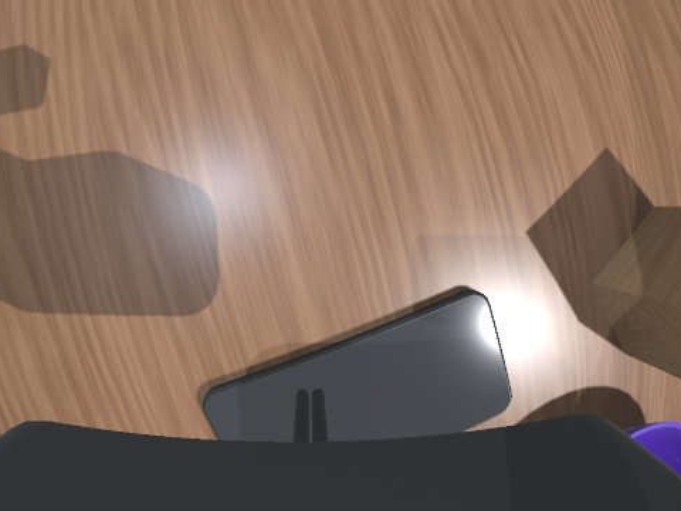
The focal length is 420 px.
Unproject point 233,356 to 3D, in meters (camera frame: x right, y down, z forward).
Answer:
(-0.051, 0.048, 0.190)

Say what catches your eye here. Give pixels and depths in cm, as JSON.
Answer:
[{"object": "phone", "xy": [379, 381], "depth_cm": 19.0}]

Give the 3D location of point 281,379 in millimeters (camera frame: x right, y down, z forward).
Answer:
(-27, 57, 185)

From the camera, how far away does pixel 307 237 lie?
18.9 centimetres

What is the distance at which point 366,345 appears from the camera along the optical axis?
0.616 ft

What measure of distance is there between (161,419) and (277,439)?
0.202 ft

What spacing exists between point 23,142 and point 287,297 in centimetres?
16.3

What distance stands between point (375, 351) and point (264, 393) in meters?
0.055

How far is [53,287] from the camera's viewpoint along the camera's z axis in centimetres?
17.8

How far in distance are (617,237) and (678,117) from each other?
0.105 m

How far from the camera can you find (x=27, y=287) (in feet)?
0.578

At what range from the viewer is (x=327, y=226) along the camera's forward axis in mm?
189

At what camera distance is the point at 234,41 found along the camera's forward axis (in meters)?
0.177

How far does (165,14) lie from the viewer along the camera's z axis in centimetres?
17.2

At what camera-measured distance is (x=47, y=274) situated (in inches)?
6.96
